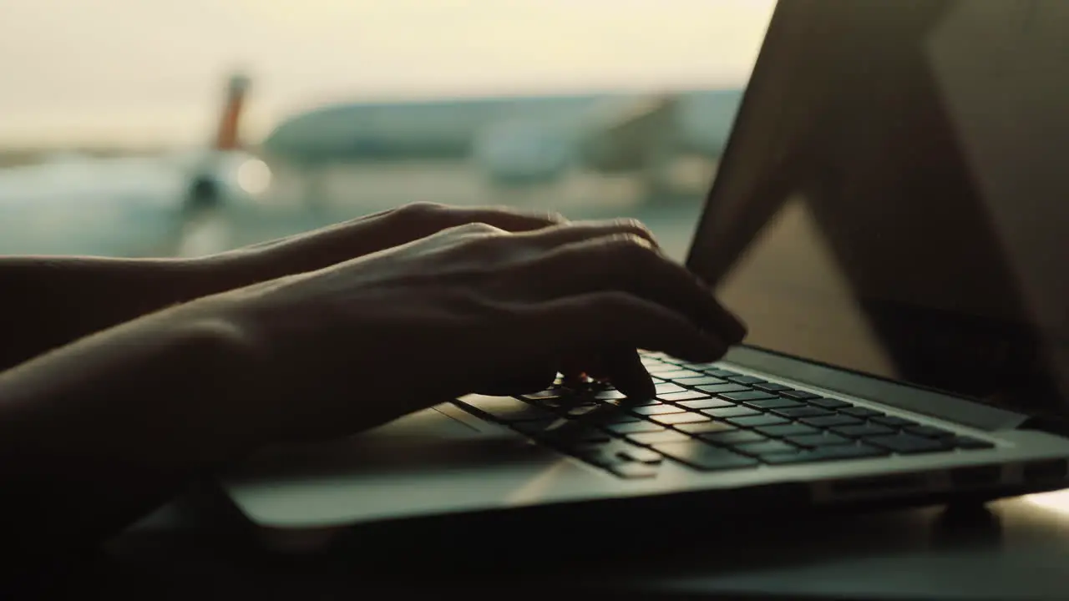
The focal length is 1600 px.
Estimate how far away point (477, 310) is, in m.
0.48
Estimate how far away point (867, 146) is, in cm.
61.5
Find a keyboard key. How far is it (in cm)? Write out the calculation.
Position in the image: (825, 455)
Opposite edges: (762, 459), (886, 452)
Size in pixels = √((886 − 762)² + (459 − 452)²) = 124 px
Actual size ≈ 3.5 cm
Depth = focal length × actual size ÷ size in pixels = 1600 × 3.5 ÷ 124 = 45.2 cm
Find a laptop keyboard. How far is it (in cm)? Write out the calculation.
Position in the image: (710, 422)
Opposite edges: (458, 401), (992, 444)
Size in pixels = √((992 − 458)² + (444 − 401)²) = 536 px
Actual size ≈ 16.5 cm
Depth = focal length × actual size ÷ size in pixels = 1600 × 16.5 ÷ 536 = 49.3 cm
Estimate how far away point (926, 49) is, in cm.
59.4
